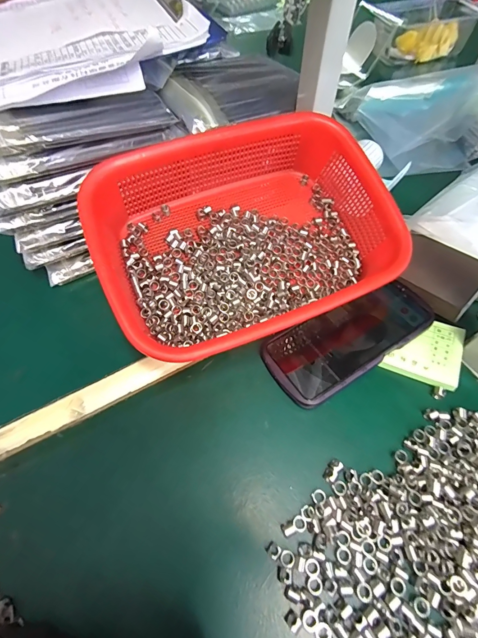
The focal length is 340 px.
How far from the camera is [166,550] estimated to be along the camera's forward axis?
267mm

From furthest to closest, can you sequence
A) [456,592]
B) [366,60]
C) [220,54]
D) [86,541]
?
1. [366,60]
2. [220,54]
3. [86,541]
4. [456,592]

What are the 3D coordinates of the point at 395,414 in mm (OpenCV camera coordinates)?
(144, 88, 310)

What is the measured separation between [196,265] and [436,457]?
0.915ft

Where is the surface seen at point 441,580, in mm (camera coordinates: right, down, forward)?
(142, 183, 235)

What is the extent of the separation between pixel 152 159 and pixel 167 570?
0.355 meters

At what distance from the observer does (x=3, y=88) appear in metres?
0.294

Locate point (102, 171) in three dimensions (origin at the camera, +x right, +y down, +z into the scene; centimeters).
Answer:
(-12.4, -13.5, 30.8)

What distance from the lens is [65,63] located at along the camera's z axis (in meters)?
0.305

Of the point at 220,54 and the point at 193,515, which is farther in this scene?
the point at 220,54

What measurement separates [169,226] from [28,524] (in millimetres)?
296

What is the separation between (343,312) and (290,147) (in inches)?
7.92

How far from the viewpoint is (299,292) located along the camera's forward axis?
1.184 feet

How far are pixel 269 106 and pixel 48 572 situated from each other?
48.1 centimetres

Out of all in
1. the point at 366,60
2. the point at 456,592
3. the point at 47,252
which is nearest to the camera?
the point at 456,592

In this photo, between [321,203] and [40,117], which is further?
[321,203]

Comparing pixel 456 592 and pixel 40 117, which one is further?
pixel 40 117

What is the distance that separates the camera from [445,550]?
24.0cm

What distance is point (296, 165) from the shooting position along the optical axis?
412 millimetres

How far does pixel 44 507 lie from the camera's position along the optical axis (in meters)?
0.270

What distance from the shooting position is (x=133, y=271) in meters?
0.346

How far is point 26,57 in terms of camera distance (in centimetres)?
32.0

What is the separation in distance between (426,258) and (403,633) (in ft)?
1.056
